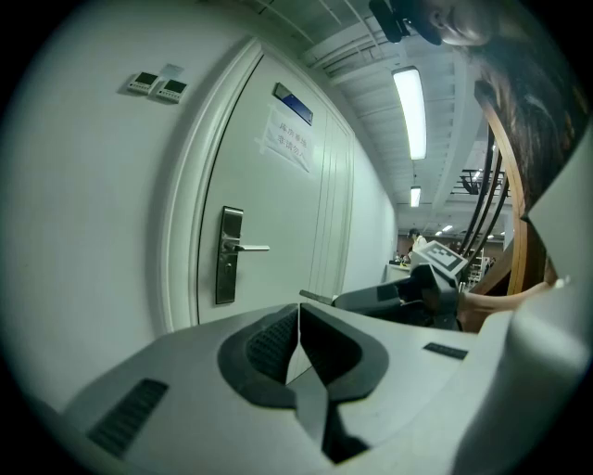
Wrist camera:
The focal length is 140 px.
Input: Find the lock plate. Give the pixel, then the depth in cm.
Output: (229,254), 43.4 cm
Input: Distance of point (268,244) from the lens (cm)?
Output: ~55.7 cm
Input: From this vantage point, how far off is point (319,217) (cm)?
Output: ~79.4 cm
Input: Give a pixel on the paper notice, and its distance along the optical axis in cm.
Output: (287,139), 57.5 cm
